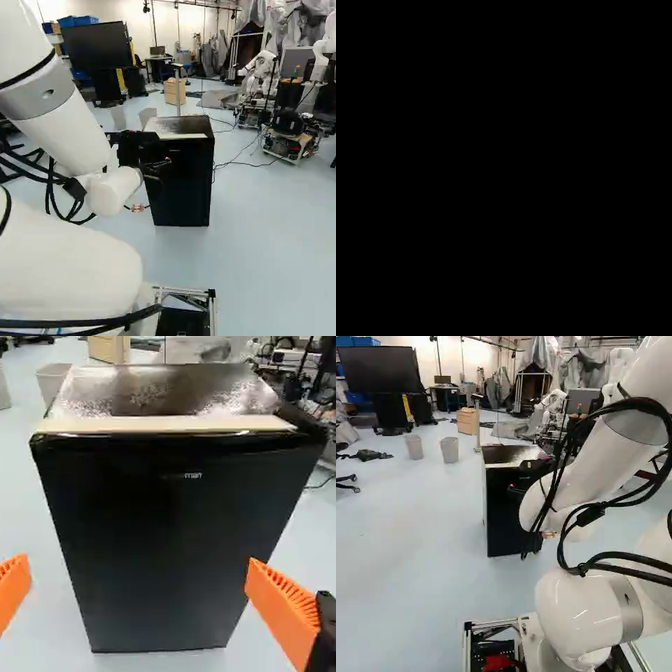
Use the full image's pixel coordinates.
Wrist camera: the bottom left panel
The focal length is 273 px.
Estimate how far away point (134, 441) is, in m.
0.43
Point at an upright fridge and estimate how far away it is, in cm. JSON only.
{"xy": [165, 543], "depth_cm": 57.0}
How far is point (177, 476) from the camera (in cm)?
45.8
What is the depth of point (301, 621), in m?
0.12
